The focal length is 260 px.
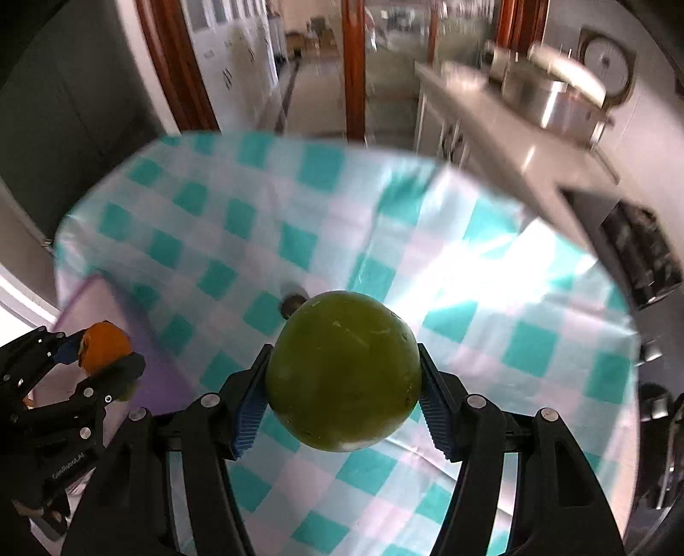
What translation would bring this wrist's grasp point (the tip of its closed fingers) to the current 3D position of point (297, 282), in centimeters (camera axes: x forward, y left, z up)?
(23.8, 6.6, 4.0)

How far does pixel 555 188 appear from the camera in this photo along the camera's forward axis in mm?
347

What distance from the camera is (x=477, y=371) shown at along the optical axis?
0.851 feet

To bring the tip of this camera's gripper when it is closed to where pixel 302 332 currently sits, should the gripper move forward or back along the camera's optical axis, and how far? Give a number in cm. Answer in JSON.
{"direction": "back", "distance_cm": 4.6}

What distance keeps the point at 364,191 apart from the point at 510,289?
208 millimetres

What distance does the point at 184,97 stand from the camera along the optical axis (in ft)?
2.470

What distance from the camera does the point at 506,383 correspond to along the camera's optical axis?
0.766 feet

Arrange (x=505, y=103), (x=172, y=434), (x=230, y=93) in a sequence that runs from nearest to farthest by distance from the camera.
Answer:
(x=172, y=434), (x=505, y=103), (x=230, y=93)

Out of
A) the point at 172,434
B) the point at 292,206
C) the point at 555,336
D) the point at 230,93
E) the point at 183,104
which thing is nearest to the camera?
the point at 172,434

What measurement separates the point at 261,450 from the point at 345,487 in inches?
4.45

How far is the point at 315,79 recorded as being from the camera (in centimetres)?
259.5

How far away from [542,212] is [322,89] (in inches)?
117.38

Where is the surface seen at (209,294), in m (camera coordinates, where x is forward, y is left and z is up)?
(0.381, 0.214, -0.016)

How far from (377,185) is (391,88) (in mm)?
1057

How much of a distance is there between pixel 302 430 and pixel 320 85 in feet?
11.064

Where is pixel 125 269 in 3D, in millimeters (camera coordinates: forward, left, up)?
(334, 375, 25)

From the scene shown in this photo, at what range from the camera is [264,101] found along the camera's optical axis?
2.066 m

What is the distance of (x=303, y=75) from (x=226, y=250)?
12.007ft

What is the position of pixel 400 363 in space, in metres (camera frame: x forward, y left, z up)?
(0.079, -0.018, -0.025)

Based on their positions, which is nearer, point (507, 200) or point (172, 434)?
point (172, 434)

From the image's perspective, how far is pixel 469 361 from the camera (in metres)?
0.271

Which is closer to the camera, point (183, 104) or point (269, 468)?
point (269, 468)

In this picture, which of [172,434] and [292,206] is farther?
[292,206]

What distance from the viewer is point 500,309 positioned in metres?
0.269

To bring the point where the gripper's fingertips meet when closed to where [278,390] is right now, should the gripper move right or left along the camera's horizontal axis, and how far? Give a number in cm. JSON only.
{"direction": "left", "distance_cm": 2.3}

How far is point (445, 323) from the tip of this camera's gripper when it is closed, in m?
0.209

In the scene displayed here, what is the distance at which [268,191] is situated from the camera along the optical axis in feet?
1.122
